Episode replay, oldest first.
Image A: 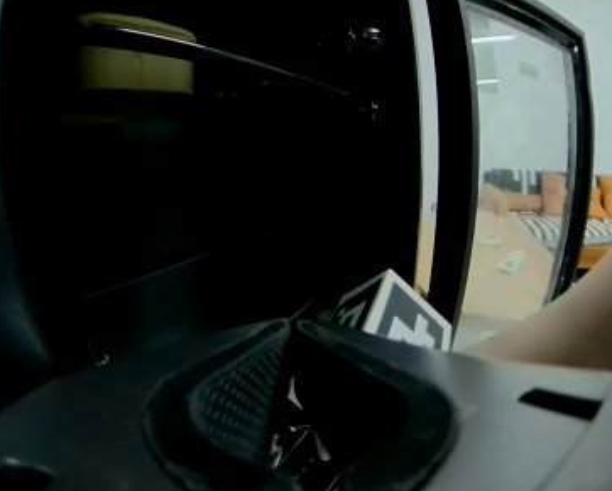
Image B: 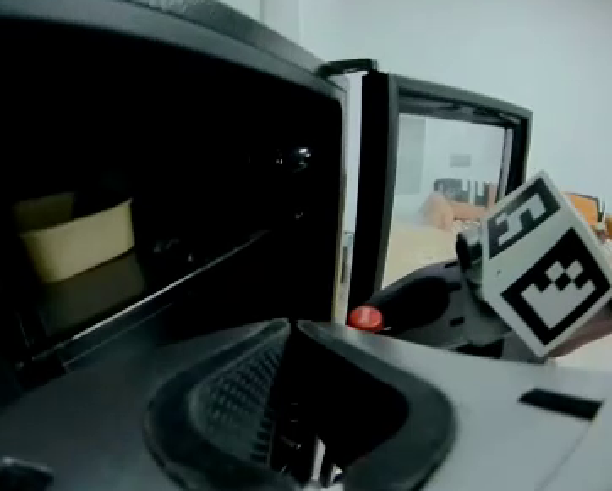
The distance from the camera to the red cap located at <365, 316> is 222 millimeters.
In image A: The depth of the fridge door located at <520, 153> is 319 millimeters.
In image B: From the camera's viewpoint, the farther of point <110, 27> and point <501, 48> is point <501, 48>.
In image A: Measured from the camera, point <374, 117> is 281 millimeters away.
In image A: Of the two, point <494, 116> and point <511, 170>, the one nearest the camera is point <494, 116>.
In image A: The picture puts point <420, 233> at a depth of 312 millimeters.
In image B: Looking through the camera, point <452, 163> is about 382 millimeters away.
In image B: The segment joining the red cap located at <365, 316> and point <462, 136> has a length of 348 millimeters.
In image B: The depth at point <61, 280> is 164 millimeters.
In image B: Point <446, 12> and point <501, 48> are 569 millimeters apart.
